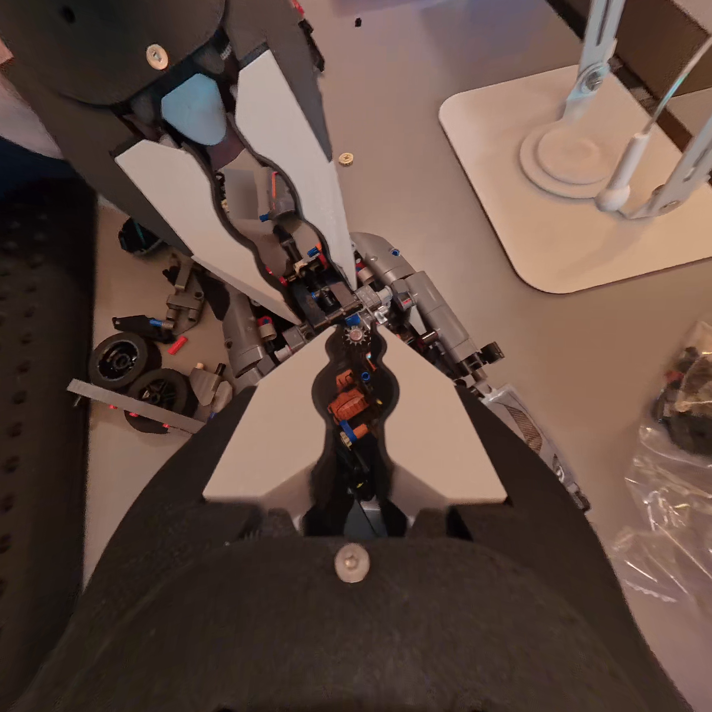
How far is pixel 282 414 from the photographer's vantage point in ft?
0.274

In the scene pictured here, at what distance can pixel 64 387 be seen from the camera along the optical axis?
20.4cm

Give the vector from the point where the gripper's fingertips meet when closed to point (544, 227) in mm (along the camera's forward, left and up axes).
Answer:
(80, -147, 86)

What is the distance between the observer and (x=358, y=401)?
0.518 feet

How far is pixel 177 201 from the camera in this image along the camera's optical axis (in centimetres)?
12.3

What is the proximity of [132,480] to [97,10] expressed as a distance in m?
0.223

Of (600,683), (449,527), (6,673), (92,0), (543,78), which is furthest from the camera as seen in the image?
(543,78)

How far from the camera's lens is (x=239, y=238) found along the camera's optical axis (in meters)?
0.138

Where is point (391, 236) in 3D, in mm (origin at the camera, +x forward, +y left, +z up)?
(244, -29, 97)

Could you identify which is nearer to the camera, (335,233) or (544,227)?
(335,233)

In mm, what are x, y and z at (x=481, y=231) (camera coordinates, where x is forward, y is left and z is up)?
(239, -101, 100)

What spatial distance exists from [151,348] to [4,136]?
15.5 centimetres

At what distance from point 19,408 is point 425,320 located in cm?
26.4

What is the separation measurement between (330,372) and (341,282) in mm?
73

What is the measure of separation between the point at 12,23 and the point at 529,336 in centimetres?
26.7

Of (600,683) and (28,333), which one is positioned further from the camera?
(28,333)

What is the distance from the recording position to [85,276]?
241 millimetres

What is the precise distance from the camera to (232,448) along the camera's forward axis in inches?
2.89

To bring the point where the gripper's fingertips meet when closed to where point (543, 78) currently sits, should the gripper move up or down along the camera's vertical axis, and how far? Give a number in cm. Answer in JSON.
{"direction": "up", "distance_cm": 25.0}

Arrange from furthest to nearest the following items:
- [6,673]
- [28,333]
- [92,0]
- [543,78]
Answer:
[543,78] > [28,333] > [6,673] > [92,0]

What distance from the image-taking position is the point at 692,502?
16.9cm

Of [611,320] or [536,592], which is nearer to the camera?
[536,592]

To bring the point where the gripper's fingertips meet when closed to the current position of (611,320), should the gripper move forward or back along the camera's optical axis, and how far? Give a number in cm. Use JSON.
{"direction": "forward", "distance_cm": 5.5}

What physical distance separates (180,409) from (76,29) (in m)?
0.172

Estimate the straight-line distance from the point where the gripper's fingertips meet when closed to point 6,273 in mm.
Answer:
284

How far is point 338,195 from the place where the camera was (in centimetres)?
14.2

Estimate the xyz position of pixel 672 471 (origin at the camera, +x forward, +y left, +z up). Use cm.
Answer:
(17.5, -18.6, -6.8)
